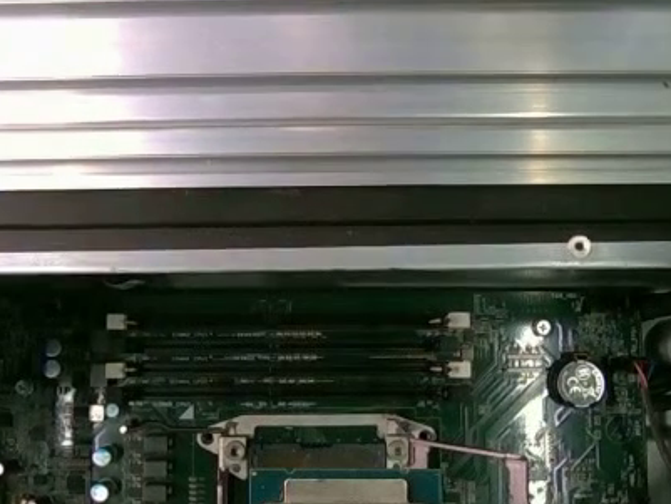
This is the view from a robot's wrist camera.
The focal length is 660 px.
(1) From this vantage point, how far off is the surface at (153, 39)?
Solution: 332 mm
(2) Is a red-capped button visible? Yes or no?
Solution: no
